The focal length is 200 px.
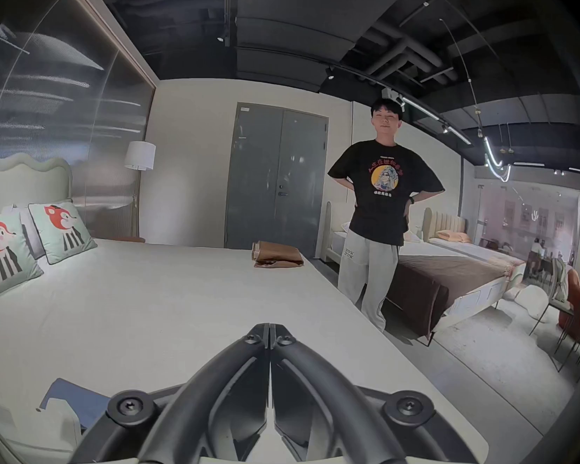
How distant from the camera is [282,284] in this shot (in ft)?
2.775

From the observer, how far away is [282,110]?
271.6 centimetres

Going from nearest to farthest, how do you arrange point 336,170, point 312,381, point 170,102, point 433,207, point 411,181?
point 312,381, point 411,181, point 336,170, point 170,102, point 433,207

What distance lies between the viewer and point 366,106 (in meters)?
3.004

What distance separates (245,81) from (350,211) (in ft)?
8.622

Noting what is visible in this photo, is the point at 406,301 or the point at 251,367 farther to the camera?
the point at 406,301

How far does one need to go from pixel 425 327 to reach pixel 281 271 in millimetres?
1168

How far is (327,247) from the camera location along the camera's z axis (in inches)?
120.39

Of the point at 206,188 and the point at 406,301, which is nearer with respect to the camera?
the point at 406,301

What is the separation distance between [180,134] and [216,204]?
47.97 inches

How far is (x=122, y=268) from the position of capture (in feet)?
2.302

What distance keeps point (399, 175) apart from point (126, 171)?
9.649ft

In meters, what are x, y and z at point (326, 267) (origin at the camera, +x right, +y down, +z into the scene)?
(0.554, 0.527, 2.919)

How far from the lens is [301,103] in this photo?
276.2 centimetres

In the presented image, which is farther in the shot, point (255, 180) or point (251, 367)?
point (255, 180)

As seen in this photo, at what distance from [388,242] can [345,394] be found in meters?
1.139

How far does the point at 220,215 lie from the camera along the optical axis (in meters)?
2.774

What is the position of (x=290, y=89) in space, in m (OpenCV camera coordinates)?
(0.046, -2.276, 2.674)

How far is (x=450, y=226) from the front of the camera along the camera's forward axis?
12.655 feet

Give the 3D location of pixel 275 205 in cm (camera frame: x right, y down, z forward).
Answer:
(-21.2, -40.2, 295.7)

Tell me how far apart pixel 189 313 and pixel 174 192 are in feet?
8.422

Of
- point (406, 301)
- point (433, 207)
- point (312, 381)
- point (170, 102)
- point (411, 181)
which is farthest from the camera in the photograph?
point (433, 207)

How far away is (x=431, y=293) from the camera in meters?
1.162
